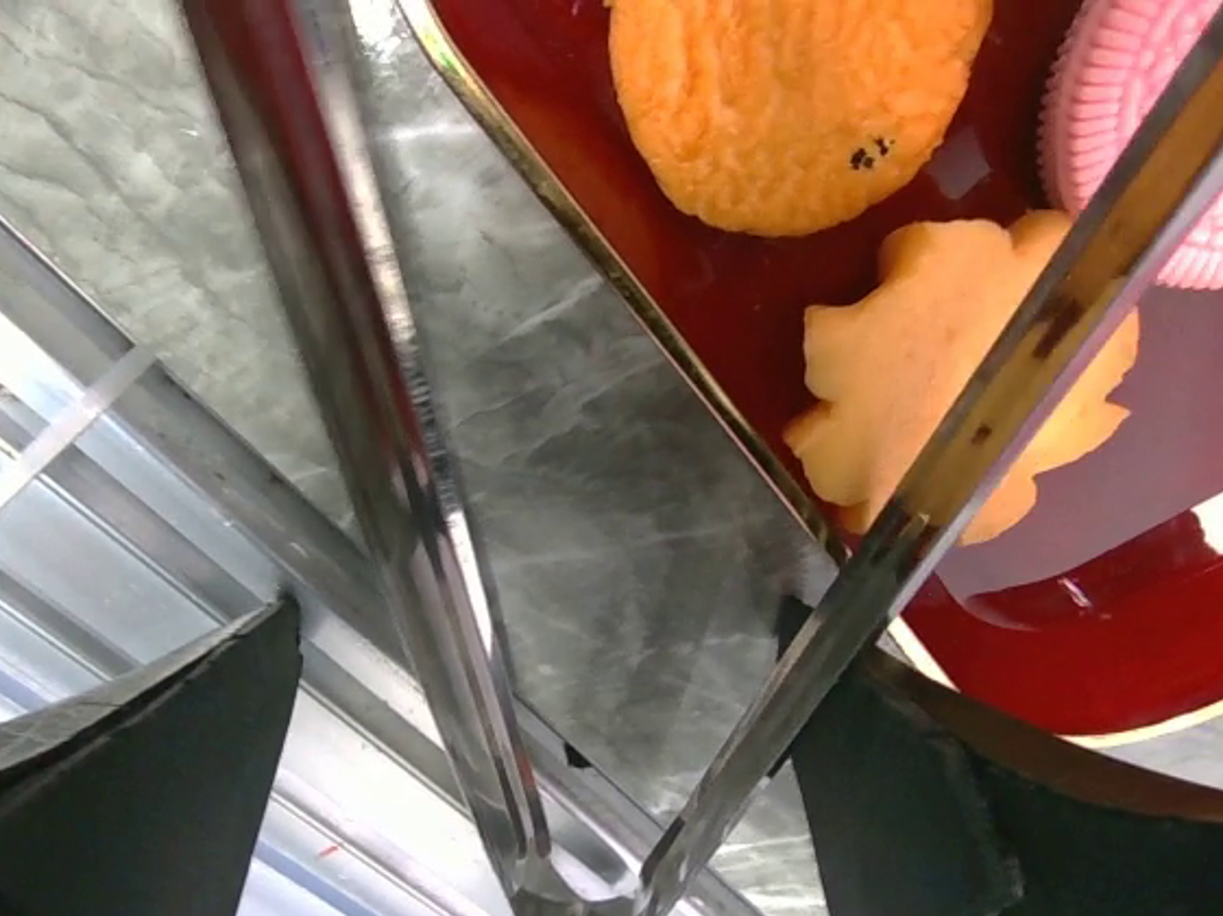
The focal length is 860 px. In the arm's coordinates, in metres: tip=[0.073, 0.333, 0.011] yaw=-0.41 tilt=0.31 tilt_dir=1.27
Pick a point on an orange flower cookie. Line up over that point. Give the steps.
Orange flower cookie: pixel (777, 114)
Where the gripper would land: (533, 619)
Error right in the image ≈ 0.030 m
Error up in the image ≈ 0.083 m
Image right, in the arm's axes = (cos(yaw), sin(yaw)) = (cos(-0.41), sin(-0.41)) = (0.917, -0.399)
Image up, in the arm's axes = (-sin(yaw), cos(yaw)) = (0.399, 0.917)
Move = error right * image right + error up * image up = 0.030 * (0.917, -0.399) + 0.083 * (0.399, 0.917) = (0.061, 0.064) m
New position = tip + move = (0.073, 0.333) + (0.061, 0.064) = (0.134, 0.397) m
Length of the move = sqrt(0.061^2 + 0.064^2) = 0.088 m
Lined up to begin with (within 0.02 m)? 0.088 >= 0.02, so no
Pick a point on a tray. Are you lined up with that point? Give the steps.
Tray: pixel (1093, 622)
Where the gripper would land: (533, 619)
Error right in the image ≈ 0.094 m
Error up in the image ≈ 0.004 m
Image right, in the arm's axes = (cos(yaw), sin(yaw)) = (cos(-0.41), sin(-0.41)) = (0.917, -0.399)
Image up, in the arm's axes = (-sin(yaw), cos(yaw)) = (0.399, 0.917)
Move = error right * image right + error up * image up = 0.094 * (0.917, -0.399) + 0.004 * (0.399, 0.917) = (0.088, -0.034) m
New position = tip + move = (0.073, 0.333) + (0.088, -0.034) = (0.161, 0.299) m
Length of the move = sqrt(0.088^2 + (-0.034)^2) = 0.094 m
Lined up (within 0.02 m)? 0.094 >= 0.02, so no
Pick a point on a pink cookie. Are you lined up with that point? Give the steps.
Pink cookie: pixel (1125, 44)
Where the gripper would land: (533, 619)
Error right in the image ≈ 0.063 m
Error up in the image ≈ 0.090 m
Image right, in the arm's axes = (cos(yaw), sin(yaw)) = (cos(-0.41), sin(-0.41)) = (0.917, -0.399)
Image up, in the arm's axes = (-sin(yaw), cos(yaw)) = (0.399, 0.917)
Move = error right * image right + error up * image up = 0.063 * (0.917, -0.399) + 0.090 * (0.399, 0.917) = (0.094, 0.057) m
New position = tip + move = (0.073, 0.333) + (0.094, 0.057) = (0.167, 0.390) m
Length of the move = sqrt(0.094^2 + 0.057^2) = 0.110 m
Lined up (within 0.02 m)? 0.110 >= 0.02, so no
